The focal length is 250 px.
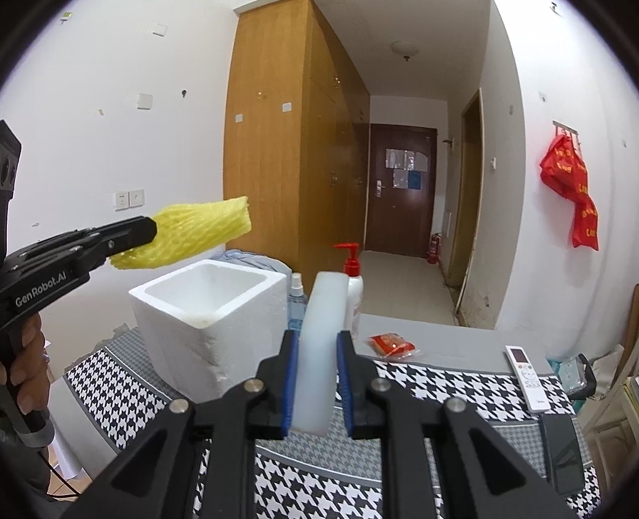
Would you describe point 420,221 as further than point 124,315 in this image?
Yes

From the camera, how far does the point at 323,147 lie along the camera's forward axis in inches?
68.76

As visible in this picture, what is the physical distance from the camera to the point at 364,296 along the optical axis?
2.404m

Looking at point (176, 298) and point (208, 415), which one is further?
point (176, 298)

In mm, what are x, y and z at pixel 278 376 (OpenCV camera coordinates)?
(-15, 43, 83)

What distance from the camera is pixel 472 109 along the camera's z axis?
1718 mm

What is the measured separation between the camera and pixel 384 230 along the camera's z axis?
3818 millimetres

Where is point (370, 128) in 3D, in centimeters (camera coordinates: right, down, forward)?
(79.5, -204.6, 344.0)

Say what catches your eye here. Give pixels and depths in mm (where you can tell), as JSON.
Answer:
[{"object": "white foam strip", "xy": [322, 322], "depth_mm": 132}, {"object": "open white foam box", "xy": [204, 297], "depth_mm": 412}, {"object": "pump bottle", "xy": [352, 289]}, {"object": "houndstooth desk", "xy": [440, 387], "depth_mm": 335}]

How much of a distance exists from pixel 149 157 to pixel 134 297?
1.141 metres

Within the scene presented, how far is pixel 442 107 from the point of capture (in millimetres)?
2962

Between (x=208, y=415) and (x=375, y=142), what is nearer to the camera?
(x=208, y=415)

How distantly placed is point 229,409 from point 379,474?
26.2 cm

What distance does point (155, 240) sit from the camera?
0.148m

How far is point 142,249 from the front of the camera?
0.143 m

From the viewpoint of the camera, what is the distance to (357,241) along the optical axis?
138.49 inches

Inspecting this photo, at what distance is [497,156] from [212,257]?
209.6 cm

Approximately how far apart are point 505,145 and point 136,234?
1.754m
